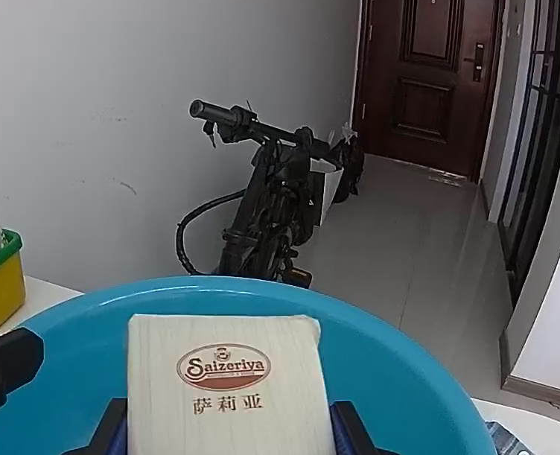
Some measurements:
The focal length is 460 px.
How far apart are the tissue pack at pixel [228, 450] and point [69, 406] in real space, point to point?
around 27.4 cm
Give me the depth of the tissue pack at pixel [228, 450].
around 9.3 cm
Work out whether point [385, 316] or the blue basin at pixel [438, 389] is the more distant one.
point [385, 316]
Is point [69, 406] or point [307, 107] the nearer one?
point [69, 406]
Determine whether point [380, 332] or point [388, 110] is closer to the camera.
point [380, 332]
